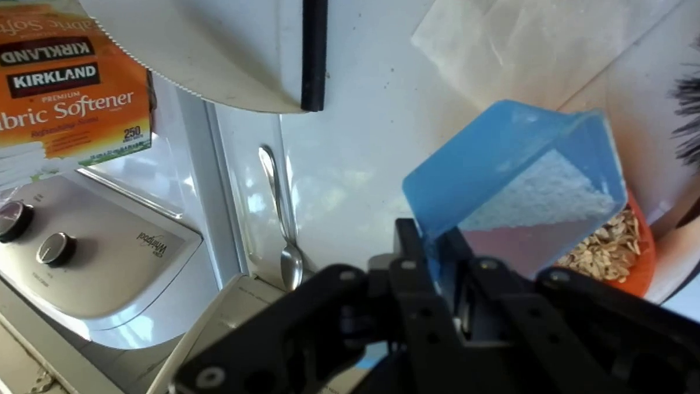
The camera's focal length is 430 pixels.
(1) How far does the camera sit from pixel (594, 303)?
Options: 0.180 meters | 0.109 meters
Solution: 0.109 meters
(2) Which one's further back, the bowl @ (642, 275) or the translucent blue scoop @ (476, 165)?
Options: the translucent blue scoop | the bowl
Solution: the bowl
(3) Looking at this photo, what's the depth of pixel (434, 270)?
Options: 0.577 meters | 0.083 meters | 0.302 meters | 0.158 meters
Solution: 0.158 meters
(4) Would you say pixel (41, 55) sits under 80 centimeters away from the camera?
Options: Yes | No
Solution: Yes
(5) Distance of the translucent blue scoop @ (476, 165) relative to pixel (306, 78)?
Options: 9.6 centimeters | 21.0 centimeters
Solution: 21.0 centimeters
